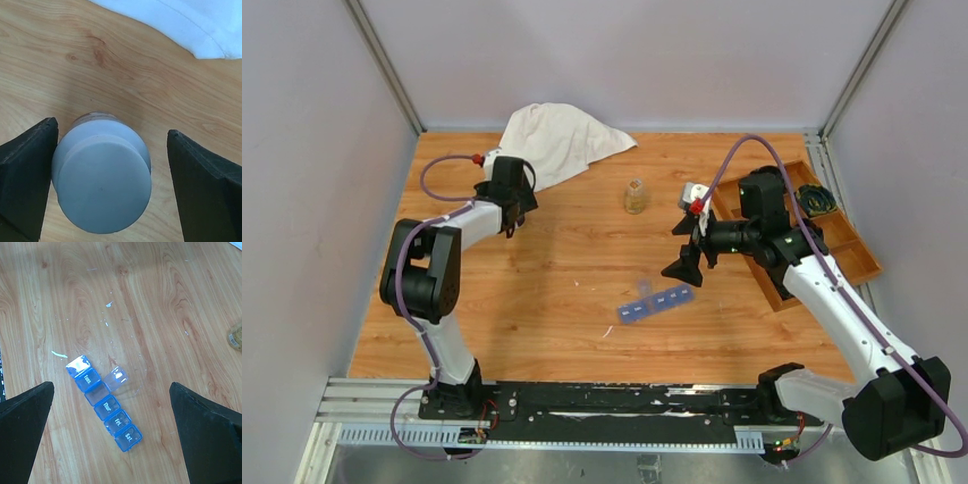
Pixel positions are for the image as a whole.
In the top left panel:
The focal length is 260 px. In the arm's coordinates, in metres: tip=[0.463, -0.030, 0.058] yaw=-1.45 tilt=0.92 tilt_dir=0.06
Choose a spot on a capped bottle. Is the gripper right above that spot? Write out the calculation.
Capped bottle: at (102, 181)
Going straight down, the gripper lands at: (110, 133)
Gap right in the image: about -0.007 m
Gap up in the image: about -0.014 m
Image right, in the arm's axes = (cos(yaw), sin(yaw)) = (cos(-1.45), sin(-1.45)) = (0.121, -0.993)
Image up, in the arm's axes = (-sin(yaw), cos(yaw)) = (0.993, 0.121)
Move = gap right * image right + gap up * image up = -0.007 * (0.121, -0.993) + (-0.014) * (0.993, 0.121) = (-0.015, 0.005) m
Target = tip + move = (0.463, -0.030) + (-0.015, 0.005) = (0.448, -0.025) m
Length of the move = sqrt((-0.015)^2 + 0.005^2) = 0.016 m
Lined up (within 0.02 m)? 0.016 < 0.02, so yes
